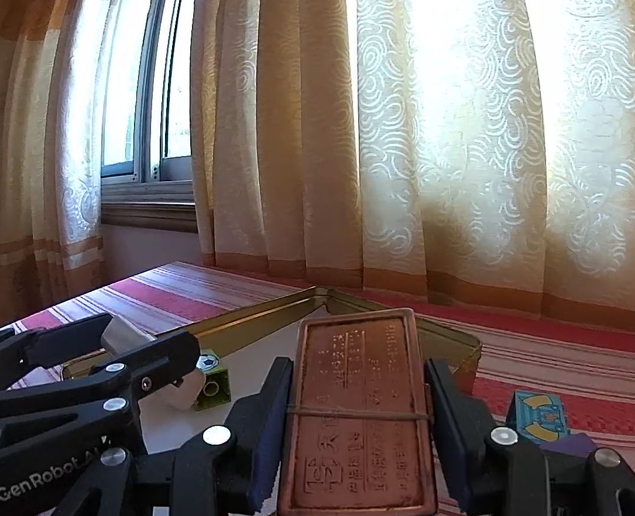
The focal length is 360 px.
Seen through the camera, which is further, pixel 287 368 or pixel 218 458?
pixel 287 368

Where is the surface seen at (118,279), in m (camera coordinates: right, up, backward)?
(-0.558, -0.053, -0.895)

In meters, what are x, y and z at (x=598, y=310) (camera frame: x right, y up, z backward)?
(0.368, -0.066, -0.364)

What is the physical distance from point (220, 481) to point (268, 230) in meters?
0.51

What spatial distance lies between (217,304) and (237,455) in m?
0.42

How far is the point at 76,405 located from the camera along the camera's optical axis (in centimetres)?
7.8

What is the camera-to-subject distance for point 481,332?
1.269 feet

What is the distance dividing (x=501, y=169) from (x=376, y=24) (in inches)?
9.61

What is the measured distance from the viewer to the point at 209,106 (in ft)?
1.91

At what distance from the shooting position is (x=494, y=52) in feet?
1.12

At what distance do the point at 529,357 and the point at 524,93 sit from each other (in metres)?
0.30

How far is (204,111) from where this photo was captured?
58.2 centimetres

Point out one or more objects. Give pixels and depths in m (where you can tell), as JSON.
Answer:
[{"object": "copper-coloured metal box", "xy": [359, 421], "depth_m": 0.093}, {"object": "blue patterned block", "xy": [538, 412], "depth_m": 0.197}, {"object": "tray", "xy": [464, 348]}]

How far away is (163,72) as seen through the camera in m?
0.83

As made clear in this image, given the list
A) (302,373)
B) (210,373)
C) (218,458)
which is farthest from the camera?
(210,373)

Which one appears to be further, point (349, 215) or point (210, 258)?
point (210, 258)

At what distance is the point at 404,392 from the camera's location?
0.322ft

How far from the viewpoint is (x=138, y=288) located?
0.53 m
